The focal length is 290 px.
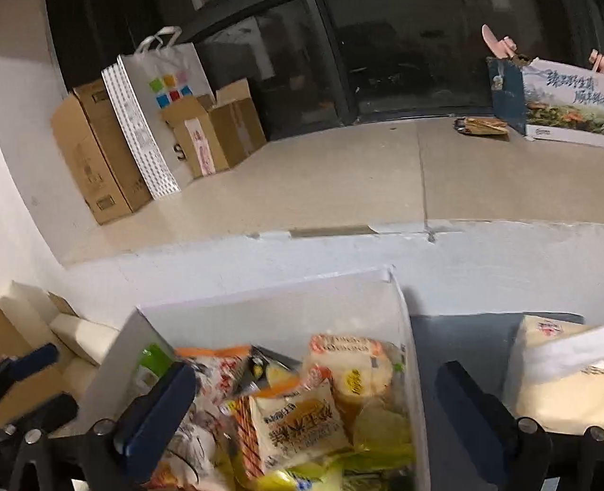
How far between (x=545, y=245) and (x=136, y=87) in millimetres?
804

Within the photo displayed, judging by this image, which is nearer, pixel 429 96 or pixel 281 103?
pixel 429 96

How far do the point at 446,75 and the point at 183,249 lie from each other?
71.2cm

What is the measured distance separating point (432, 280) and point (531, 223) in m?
0.12

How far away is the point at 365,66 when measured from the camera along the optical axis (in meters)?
0.65

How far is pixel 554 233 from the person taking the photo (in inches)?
7.74

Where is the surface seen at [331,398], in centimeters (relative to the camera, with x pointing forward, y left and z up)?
(18.0, -2.0, -10.5)

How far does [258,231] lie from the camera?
331 millimetres

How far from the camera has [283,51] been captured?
26.88 inches

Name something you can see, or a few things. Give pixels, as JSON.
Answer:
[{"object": "tissue pack", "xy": [578, 380]}]

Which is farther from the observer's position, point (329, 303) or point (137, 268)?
point (137, 268)

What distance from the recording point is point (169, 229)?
45.2cm

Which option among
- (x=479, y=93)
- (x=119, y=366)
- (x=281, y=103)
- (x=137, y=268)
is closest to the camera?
(x=119, y=366)

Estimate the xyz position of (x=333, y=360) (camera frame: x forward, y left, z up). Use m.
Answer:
(0.230, -0.026, -0.096)

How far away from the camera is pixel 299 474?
15.1 centimetres

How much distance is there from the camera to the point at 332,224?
0.975 ft

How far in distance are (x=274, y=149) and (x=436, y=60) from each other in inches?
18.88

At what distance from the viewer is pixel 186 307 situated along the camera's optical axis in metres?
0.28
